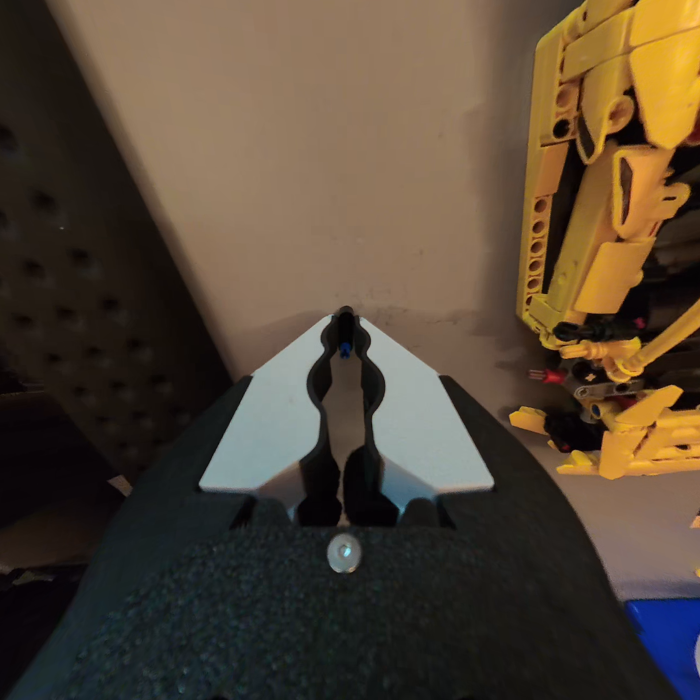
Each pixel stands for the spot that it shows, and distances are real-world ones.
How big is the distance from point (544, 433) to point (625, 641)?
150 mm

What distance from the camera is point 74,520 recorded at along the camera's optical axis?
0.234 m

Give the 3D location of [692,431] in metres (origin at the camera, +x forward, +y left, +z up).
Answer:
(0.125, -0.145, -0.035)

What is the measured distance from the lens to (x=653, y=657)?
23.7 cm

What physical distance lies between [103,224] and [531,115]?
0.562 feet

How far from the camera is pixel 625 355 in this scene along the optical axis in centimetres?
10.5

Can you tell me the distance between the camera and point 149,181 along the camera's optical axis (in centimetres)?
12.7

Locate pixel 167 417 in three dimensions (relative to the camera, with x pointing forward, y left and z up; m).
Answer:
(0.170, 0.105, -0.039)

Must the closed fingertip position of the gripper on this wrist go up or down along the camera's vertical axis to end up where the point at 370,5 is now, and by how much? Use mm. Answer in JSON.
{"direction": "up", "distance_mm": 99}

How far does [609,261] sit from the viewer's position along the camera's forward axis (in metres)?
0.095

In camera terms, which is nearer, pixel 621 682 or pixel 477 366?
pixel 621 682

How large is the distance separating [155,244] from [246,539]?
136 millimetres

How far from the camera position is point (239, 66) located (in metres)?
0.107

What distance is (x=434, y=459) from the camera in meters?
0.069

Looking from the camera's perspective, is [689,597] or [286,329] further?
[689,597]

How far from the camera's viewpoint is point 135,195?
0.414 ft

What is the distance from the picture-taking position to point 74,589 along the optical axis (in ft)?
0.906

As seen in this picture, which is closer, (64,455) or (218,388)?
(218,388)

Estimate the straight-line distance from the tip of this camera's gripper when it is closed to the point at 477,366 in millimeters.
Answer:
77

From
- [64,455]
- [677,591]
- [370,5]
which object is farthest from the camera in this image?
[677,591]

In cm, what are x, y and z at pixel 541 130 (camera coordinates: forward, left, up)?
(10.3, -6.7, 7.7)

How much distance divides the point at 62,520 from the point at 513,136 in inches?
15.05

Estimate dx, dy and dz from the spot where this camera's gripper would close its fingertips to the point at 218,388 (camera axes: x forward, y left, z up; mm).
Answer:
(16, 74, -37)

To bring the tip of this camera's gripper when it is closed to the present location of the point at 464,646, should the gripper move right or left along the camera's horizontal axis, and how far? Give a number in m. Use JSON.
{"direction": "right", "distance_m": 0.016}

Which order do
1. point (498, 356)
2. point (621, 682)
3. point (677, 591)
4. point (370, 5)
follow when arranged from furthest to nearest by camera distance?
point (677, 591) > point (498, 356) > point (370, 5) > point (621, 682)

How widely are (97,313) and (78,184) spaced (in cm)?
5.5

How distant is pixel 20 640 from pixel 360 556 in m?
0.392
